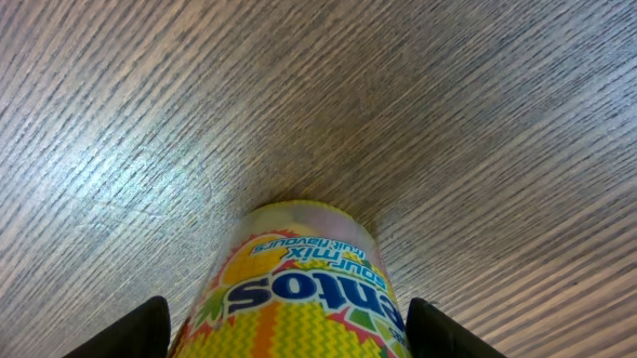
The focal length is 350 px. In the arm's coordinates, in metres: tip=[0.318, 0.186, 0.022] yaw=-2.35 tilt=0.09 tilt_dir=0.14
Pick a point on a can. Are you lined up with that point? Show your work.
Can: pixel (294, 319)
Where the gripper would land: (294, 247)
Offset right in the image ≈ 0.003 m
Offset up in the image ≈ 0.020 m, after correcting for the viewing angle (in raw pixels, the point is below the landing spot)
Image right, in the arm's axes = (cos(yaw), sin(yaw)) = (cos(-2.35), sin(-2.35)) = (-0.703, -0.711)
Image up, in the arm's axes = (-sin(yaw), cos(yaw)) = (0.711, -0.703)
Move = offset right × image right + offset up × image up = 0.003 × (-0.703, -0.711) + 0.020 × (0.711, -0.703) = (0.012, -0.016) m
Target = tip + move = (0.318, 0.186) + (0.012, -0.016) = (0.330, 0.170) m
Distance to move = √(0.012² + (-0.016)²) = 0.02000 m
Lined up (within 0.02 m)? 0.02000 ≥ 0.02, so no
